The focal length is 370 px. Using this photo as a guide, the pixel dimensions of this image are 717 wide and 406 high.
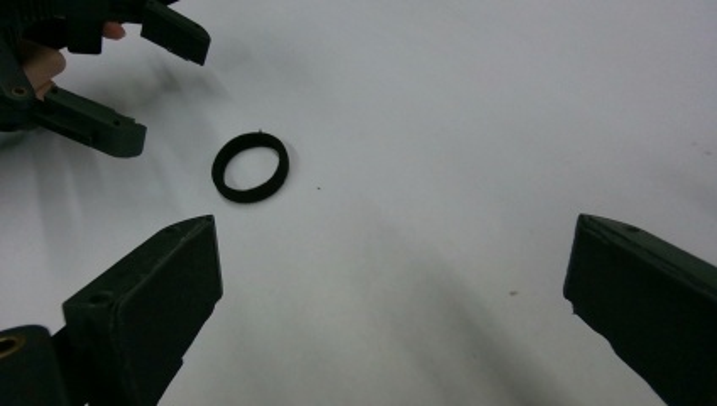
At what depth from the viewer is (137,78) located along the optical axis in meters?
0.283

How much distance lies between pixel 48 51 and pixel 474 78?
0.259m

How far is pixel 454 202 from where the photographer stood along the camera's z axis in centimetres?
17.5

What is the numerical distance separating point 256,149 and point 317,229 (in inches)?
2.79

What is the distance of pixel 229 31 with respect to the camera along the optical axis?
30.1cm

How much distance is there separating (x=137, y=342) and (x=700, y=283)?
0.095 m

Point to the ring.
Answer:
[251, 168]

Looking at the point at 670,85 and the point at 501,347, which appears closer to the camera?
the point at 501,347

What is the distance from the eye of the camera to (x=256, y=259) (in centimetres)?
17.4

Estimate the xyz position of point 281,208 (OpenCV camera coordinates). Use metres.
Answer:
(-0.039, 0.003, 0.189)

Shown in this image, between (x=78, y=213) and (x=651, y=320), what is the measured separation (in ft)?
0.851

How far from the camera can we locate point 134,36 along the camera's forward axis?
0.323m

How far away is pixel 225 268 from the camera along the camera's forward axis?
17.4 cm

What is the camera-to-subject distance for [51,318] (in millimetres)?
173

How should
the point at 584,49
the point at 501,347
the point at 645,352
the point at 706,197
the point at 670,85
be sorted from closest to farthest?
the point at 645,352 < the point at 501,347 < the point at 706,197 < the point at 670,85 < the point at 584,49

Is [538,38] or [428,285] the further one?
[538,38]

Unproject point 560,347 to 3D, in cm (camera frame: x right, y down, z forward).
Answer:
(7.4, 5.3, 13.3)

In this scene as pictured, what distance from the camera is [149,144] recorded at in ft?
0.772
